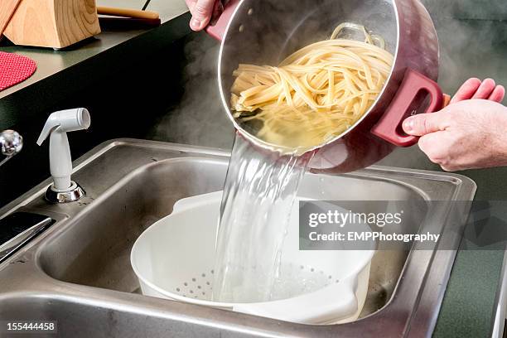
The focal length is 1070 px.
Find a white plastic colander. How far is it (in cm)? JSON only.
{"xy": [301, 271], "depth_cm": 115.1}
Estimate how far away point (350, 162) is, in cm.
97.9
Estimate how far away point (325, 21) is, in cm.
109.1
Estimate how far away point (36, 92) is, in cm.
106.8
